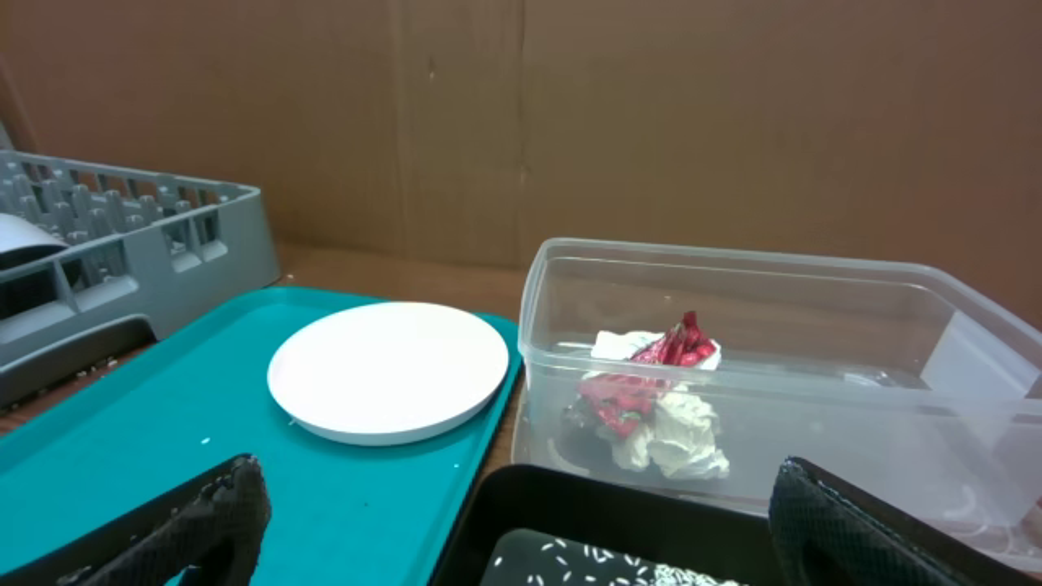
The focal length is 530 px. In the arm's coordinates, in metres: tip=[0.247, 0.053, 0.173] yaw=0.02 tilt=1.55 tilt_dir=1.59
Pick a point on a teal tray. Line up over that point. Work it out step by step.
Teal tray: pixel (183, 412)
Spot straight below the gripper: below the picture
Gap right in the picture ≈ -0.240 m
Gap up in the picture ≈ 0.233 m
Picture right, in the arm's axes = (cos(yaw), sin(yaw)) = (cos(0.02), sin(0.02)) = (1.000, 0.020)
Picture up, in the arm's axes = (-sin(yaw), cos(yaw)) = (-0.020, 1.000)
Move = gap right × picture right + gap up × picture up = -0.240 × (1.000, 0.020) + 0.233 × (-0.020, 1.000) = (-0.245, 0.228) m
New position = tip + move = (0.247, 0.053) + (-0.245, 0.228) = (0.002, 0.281) m
Distance to move = √((-0.245)² + 0.228²) = 0.335 m
Already lined up (within 0.02 m)? 0.335 ≥ 0.02, so no
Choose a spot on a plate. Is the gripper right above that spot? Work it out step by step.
Plate: pixel (388, 371)
Spot straight below the gripper: below the picture
Gap right in the picture ≈ -0.101 m
Gap up in the picture ≈ 0.287 m
Picture right, in the arm's axes = (cos(yaw), sin(yaw)) = (cos(0.02), sin(0.02)) = (1.000, 0.020)
Picture up, in the arm's axes = (-sin(yaw), cos(yaw)) = (-0.020, 1.000)
Move = gap right × picture right + gap up × picture up = -0.101 × (1.000, 0.020) + 0.287 × (-0.020, 1.000) = (-0.107, 0.285) m
New position = tip + move = (0.247, 0.053) + (-0.107, 0.285) = (0.140, 0.338) m
Distance to move = √((-0.107)² + 0.285²) = 0.304 m
Lined up (within 0.02 m)? 0.304 ≥ 0.02, so no
